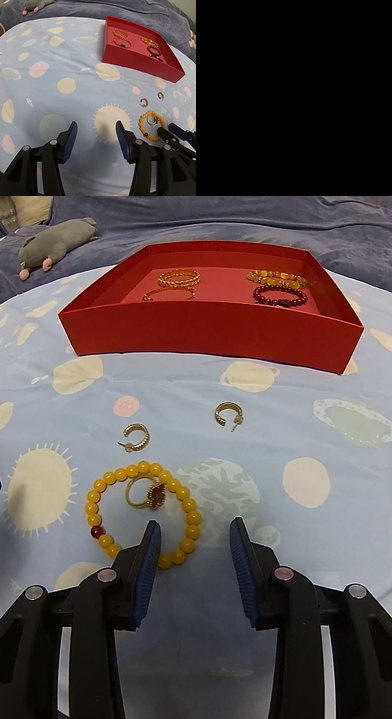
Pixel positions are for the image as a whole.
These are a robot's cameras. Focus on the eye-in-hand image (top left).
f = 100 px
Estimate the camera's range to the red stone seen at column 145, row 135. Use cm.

About 15.4 centimeters.

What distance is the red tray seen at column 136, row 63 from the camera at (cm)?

The red tray seen at column 136, row 63 sits about 20.3 centimeters away.

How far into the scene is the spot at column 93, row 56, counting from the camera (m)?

Its depth is about 0.217 meters.

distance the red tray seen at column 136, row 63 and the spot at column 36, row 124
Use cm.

Looks like 23.3 centimeters.

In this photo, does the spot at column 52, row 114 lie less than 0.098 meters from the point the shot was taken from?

No.

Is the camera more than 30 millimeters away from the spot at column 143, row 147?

Yes.

